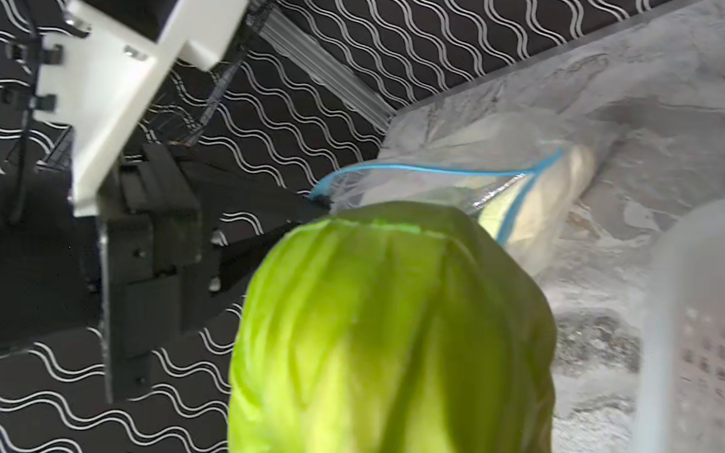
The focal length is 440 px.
**Question:** What's the z-distance of the green cabbage seen at (391, 340) from the camera? Spell it out.
**Answer:** Seven centimetres

**Question:** What's the z-distance of pixel (697, 263) from the camera? Spell it out.
**Answer:** Twenty-two centimetres

**Question:** What's the z-distance of pixel (354, 148) from the camera? Spell it out.
**Answer:** Eighty-five centimetres

**Question:** What's the z-distance of pixel (547, 15) from the camera? Spell it out.
**Answer:** Fifty-three centimetres

**Question:** What's the z-distance of pixel (321, 285) from the camera? Spell it out.
**Answer:** Eight centimetres

